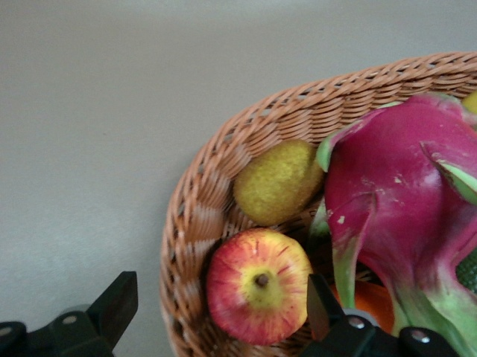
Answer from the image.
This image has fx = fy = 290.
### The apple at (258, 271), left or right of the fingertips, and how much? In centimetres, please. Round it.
2 cm right

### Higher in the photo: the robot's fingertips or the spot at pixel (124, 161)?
the spot at pixel (124, 161)

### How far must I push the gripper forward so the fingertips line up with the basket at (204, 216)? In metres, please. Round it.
0.03 m

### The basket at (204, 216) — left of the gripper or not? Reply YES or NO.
YES

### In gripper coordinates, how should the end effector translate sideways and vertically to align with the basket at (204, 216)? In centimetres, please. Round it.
1 cm left, 4 cm up

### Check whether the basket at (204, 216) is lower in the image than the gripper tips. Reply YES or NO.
NO

